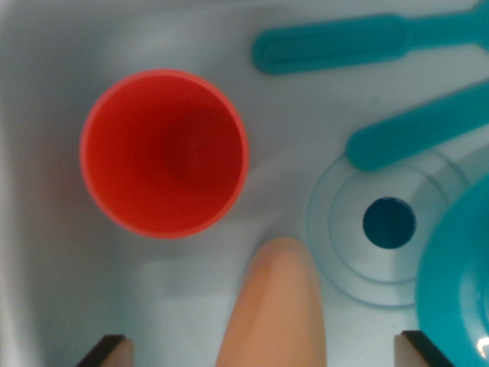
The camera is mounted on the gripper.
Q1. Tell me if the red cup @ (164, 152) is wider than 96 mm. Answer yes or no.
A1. No

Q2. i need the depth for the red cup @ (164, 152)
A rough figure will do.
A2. 176 mm

